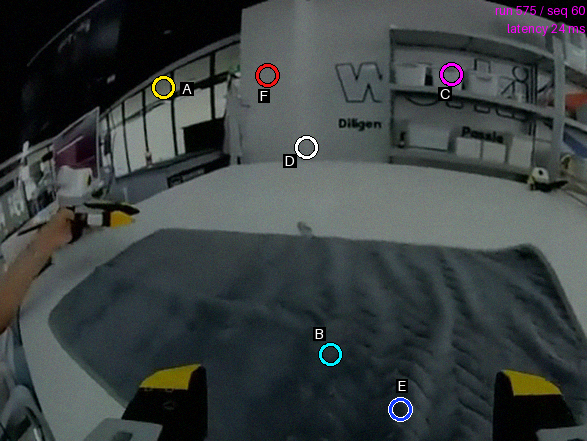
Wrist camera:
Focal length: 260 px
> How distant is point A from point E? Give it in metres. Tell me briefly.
My estimate is 5.3 meters.
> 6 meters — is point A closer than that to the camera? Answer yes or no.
yes
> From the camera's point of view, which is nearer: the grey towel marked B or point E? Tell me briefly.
It looks like point E is nearer.
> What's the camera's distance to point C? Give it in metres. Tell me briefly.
1.6 meters from the camera.
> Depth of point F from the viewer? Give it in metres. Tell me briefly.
Point F sits about 2.6 meters away.
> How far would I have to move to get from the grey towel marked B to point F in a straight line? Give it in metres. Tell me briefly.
3.0 meters or so.
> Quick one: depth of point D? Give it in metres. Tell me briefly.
Point D sits about 2.8 meters away.
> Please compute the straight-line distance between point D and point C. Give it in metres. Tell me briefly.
It comes to 1.7 meters.
